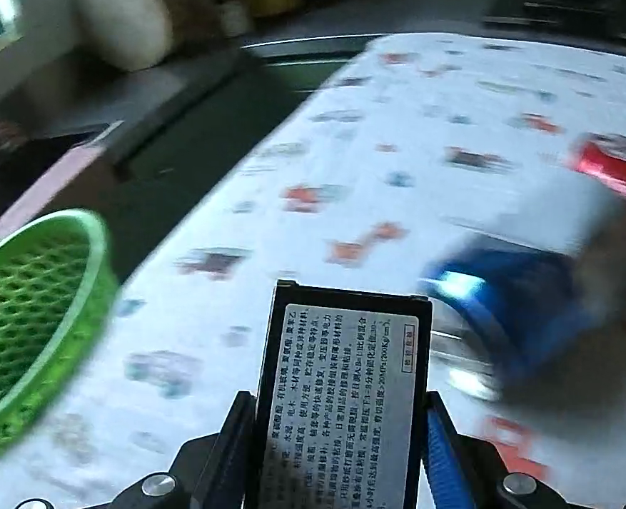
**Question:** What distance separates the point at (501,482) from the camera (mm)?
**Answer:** Maybe 68 mm.

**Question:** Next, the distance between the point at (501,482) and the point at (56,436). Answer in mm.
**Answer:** 264 mm

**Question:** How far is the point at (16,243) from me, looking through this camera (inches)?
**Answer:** Roughly 16.6 in.

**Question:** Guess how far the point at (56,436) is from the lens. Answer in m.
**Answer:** The point at (56,436) sits about 0.226 m away.

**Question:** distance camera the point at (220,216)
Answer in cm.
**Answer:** The camera is 34.4 cm from the point at (220,216).

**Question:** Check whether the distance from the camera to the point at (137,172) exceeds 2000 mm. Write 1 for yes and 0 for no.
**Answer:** 0

